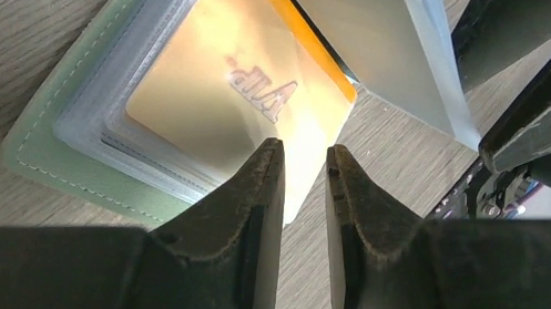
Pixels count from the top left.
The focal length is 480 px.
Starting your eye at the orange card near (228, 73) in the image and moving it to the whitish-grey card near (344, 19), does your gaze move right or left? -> Right.
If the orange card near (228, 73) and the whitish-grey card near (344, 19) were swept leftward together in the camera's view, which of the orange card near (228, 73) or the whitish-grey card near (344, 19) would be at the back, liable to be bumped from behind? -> The whitish-grey card.
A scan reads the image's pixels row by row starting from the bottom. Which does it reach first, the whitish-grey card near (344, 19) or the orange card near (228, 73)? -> The orange card.
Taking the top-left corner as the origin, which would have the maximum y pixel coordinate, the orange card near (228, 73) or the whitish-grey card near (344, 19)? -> The orange card.
